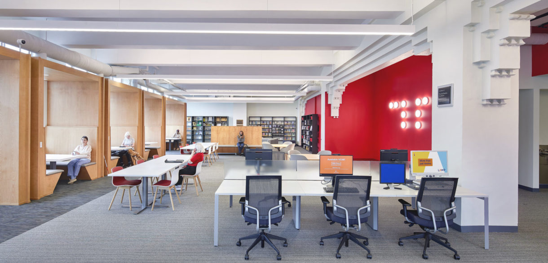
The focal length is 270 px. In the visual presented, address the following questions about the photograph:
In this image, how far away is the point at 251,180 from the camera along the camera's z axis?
340 cm

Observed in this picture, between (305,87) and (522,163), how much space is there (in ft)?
24.9

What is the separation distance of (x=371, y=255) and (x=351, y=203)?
0.67 meters

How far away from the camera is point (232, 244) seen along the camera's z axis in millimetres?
3730

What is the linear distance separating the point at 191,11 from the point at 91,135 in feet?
18.0

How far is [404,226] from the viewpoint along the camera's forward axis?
14.6 ft

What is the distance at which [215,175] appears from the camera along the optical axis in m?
8.78

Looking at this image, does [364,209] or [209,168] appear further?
[209,168]

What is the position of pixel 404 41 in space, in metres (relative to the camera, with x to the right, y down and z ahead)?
(2.61, -1.80, 5.38)

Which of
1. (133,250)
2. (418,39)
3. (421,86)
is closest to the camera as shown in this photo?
(133,250)

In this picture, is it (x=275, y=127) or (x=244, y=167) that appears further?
(x=275, y=127)

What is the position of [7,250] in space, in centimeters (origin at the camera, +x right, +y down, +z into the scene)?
(-343, 152, 345)

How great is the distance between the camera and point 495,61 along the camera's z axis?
3.88 metres

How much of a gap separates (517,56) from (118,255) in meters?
6.03

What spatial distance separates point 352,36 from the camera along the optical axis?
6.43m

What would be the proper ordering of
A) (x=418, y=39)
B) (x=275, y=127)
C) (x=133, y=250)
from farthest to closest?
1. (x=275, y=127)
2. (x=418, y=39)
3. (x=133, y=250)

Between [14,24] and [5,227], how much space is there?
307 centimetres

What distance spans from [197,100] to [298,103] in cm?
805

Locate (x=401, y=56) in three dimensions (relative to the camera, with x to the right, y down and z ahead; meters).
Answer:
(2.84, -1.66, 5.96)

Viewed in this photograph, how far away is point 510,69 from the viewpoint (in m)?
3.88

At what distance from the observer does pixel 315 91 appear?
1420 centimetres

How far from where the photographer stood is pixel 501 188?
13.5ft
